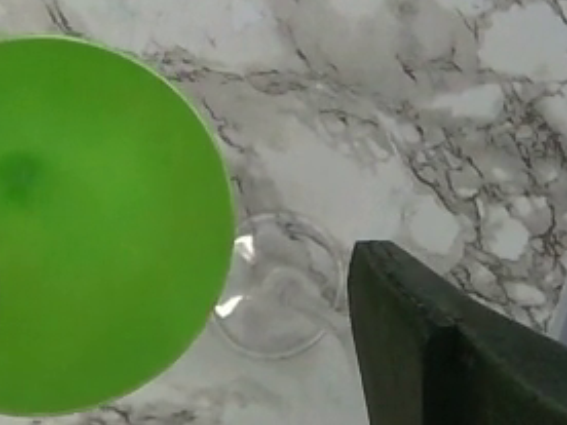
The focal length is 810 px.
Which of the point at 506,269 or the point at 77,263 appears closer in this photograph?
the point at 77,263

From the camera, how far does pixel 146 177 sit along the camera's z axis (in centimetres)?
19.1

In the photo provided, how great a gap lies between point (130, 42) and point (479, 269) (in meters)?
0.207

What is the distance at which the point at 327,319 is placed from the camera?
387 millimetres

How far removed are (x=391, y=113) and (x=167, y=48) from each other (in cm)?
11.2

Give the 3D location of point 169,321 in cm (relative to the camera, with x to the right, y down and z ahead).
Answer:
(-2.6, 2.5, 18.6)

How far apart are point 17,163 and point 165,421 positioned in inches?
8.13

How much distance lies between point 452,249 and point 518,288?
0.045 metres

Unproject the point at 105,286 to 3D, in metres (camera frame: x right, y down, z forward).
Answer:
(-0.042, 0.017, 0.189)

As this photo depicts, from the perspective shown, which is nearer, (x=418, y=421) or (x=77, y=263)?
(x=418, y=421)

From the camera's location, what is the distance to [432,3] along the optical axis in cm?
38.3

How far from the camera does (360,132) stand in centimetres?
37.9

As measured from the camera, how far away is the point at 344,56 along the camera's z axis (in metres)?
0.370

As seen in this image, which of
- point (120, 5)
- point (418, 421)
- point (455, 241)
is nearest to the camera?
point (418, 421)

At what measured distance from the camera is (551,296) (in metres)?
0.434

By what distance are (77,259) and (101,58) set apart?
4.9 centimetres

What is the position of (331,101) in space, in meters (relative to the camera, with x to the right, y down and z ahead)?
(0.022, -0.051, 0.371)

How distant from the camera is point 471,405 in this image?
88mm

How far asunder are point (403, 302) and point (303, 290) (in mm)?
268

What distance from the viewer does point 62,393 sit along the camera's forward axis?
6.93 inches

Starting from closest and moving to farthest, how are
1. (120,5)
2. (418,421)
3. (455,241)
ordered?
(418,421), (120,5), (455,241)

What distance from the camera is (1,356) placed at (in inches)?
6.92

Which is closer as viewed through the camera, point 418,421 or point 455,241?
point 418,421
